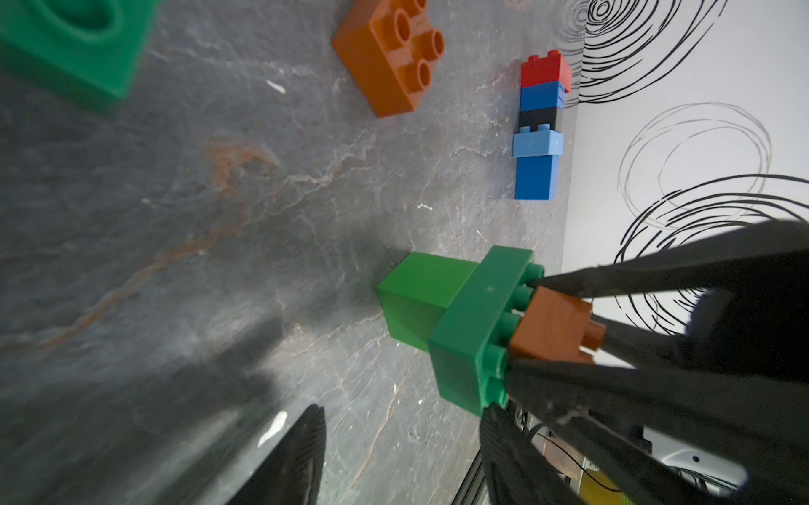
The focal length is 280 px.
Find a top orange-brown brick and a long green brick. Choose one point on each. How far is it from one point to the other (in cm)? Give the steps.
Top orange-brown brick: pixel (386, 43), depth ≈ 9.4 cm
Long green brick: pixel (467, 342), depth ≈ 9.4 cm
Difference across the image ≈ 9.7 cm
Depth difference = 9.4 − 9.4 = 0.0 cm
Distance = √(difference across the image² + depth difference²) = √(9.7² + 0.0²) = 9.7 cm
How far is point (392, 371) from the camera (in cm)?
15.2
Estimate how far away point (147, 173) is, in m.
0.064
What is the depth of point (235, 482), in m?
0.089
